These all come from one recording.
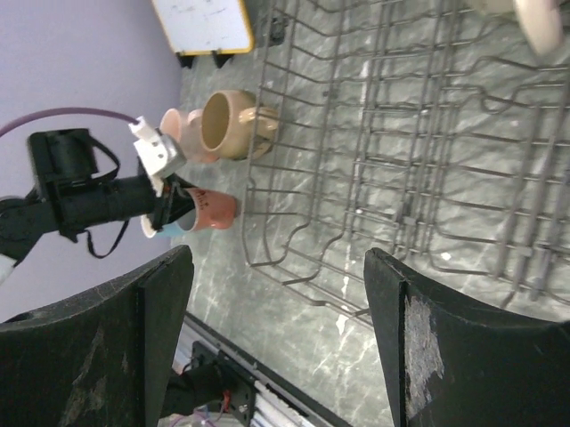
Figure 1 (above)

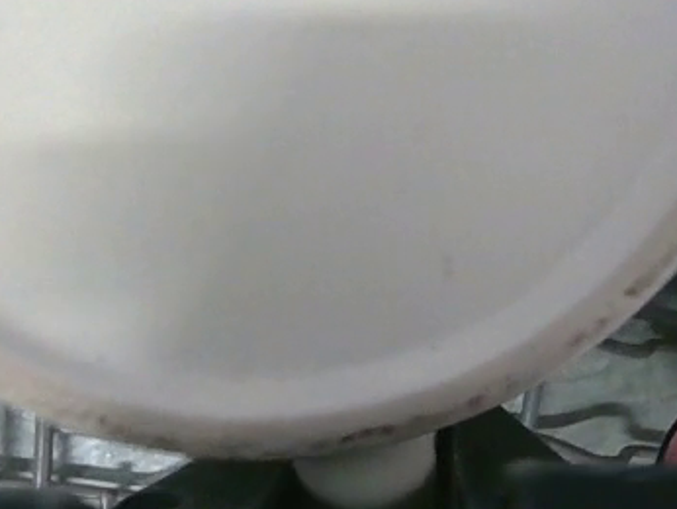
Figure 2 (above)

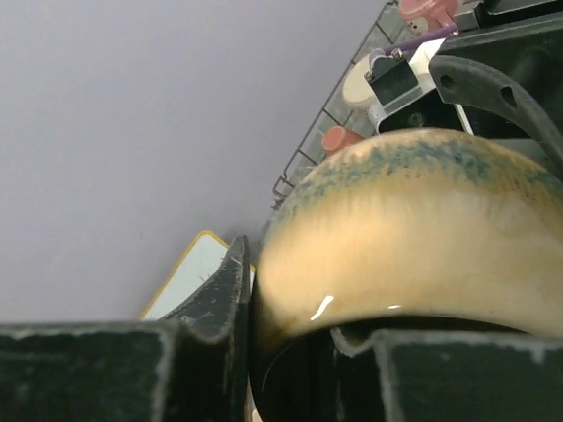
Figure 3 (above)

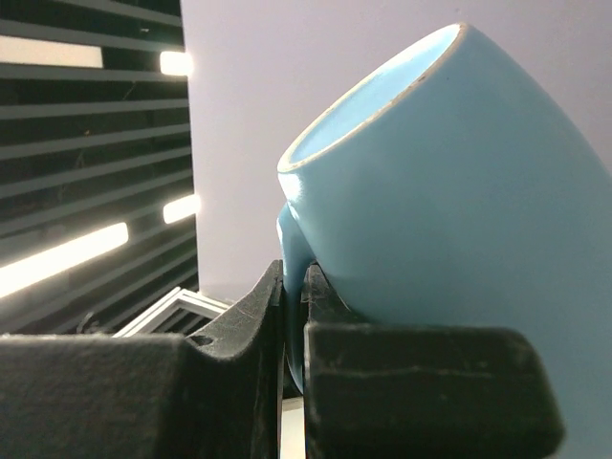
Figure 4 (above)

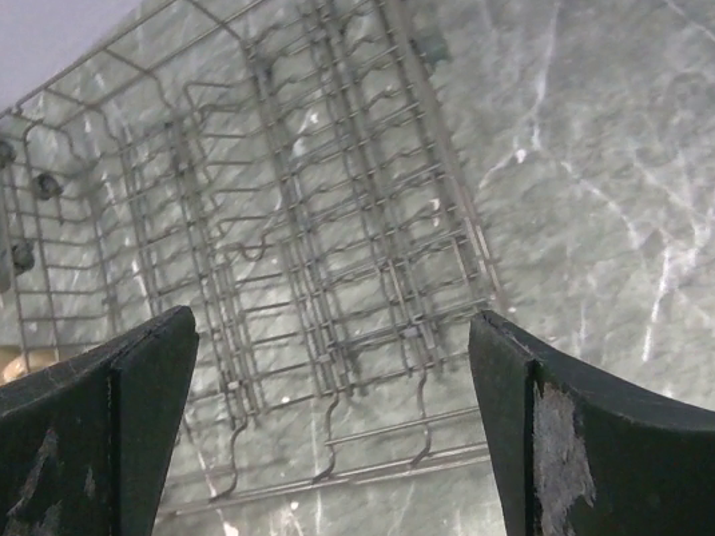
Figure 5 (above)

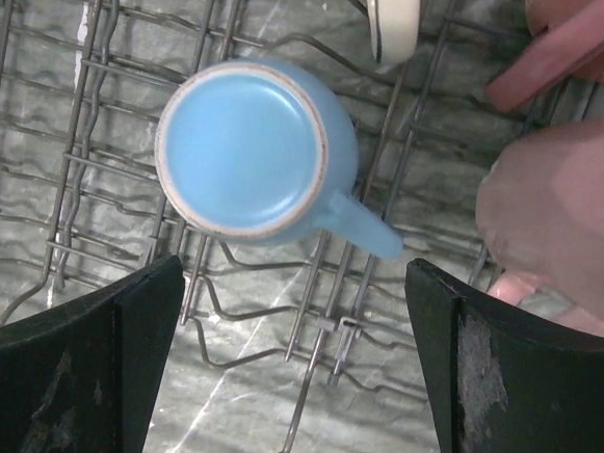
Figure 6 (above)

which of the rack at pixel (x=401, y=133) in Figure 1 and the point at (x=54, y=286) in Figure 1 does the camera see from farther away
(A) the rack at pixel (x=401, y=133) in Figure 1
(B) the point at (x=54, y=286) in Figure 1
(B)

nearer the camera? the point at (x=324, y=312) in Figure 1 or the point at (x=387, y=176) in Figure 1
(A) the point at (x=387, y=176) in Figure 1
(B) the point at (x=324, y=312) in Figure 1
(A)

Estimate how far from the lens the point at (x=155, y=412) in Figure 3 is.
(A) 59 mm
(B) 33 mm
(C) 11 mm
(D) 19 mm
(B)

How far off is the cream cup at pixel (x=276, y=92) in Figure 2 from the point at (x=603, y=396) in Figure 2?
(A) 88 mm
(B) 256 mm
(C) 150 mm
(C)

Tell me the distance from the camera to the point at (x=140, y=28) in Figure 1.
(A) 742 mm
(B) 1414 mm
(A)

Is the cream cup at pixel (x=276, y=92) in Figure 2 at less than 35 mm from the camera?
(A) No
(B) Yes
(A)

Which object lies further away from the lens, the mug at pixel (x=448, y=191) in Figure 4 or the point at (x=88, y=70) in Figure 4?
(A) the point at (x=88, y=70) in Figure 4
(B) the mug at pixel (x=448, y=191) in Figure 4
(A)

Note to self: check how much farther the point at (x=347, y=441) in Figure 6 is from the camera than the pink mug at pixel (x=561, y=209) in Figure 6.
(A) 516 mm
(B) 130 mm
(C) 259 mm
(B)

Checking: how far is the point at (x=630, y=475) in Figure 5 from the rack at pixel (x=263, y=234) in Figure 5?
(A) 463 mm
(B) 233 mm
(A)

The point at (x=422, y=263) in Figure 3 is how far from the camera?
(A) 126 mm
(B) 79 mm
(B)

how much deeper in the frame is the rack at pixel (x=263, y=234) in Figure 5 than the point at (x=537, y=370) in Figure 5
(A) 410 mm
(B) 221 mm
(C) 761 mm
(A)

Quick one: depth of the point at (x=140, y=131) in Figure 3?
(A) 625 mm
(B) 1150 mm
(A)

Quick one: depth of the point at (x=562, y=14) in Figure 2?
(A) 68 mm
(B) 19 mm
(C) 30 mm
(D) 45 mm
(A)

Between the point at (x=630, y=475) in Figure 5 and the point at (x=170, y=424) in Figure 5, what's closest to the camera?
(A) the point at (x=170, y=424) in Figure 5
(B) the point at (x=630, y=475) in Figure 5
(B)

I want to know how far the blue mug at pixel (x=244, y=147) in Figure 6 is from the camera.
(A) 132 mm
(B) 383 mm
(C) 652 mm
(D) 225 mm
(A)

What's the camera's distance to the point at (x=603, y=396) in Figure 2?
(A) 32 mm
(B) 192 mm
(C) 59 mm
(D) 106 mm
(B)

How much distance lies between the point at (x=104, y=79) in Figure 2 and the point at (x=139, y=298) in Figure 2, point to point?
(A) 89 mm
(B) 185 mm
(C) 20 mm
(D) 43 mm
(C)

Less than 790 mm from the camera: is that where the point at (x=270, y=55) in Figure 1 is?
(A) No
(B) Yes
(B)

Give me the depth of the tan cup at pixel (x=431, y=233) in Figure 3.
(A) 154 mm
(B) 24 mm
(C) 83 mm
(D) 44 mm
(C)

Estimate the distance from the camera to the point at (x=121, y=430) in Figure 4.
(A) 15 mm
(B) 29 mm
(B)

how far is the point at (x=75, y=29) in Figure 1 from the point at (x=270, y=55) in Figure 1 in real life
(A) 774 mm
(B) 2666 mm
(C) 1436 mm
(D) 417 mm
(D)

